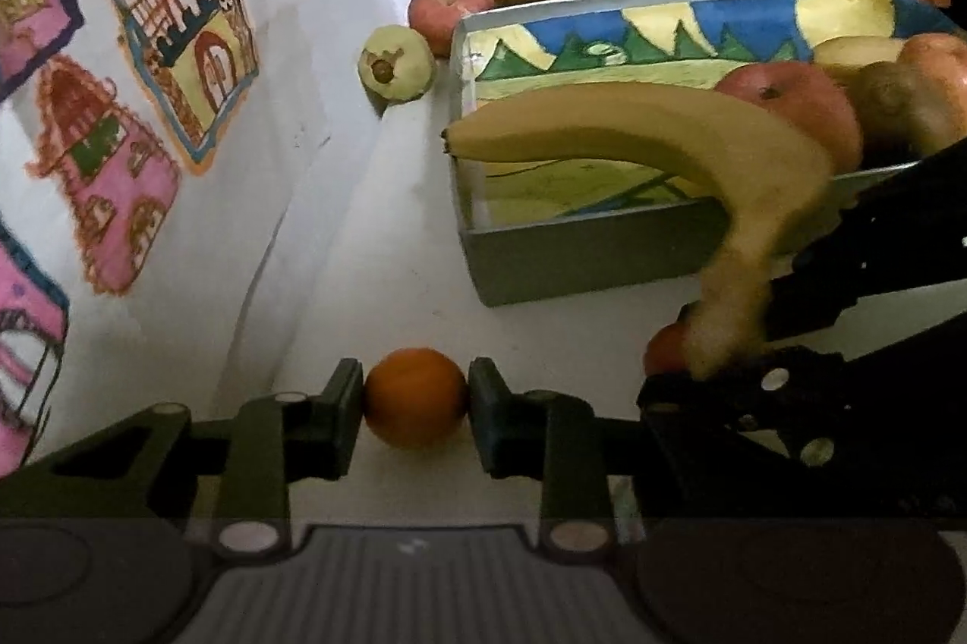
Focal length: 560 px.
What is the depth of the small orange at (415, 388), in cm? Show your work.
Actual size ≈ 3.0 cm
Edge pixels: (415, 348), (415, 450)
Size in pixels = 450 - 348 = 102 px
Distance = focal length * actual size / size in pixels = 560 * 3.0 / 102 = 16.5 cm
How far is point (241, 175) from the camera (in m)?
0.201
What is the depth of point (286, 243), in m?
0.241
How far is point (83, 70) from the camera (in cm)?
12.3
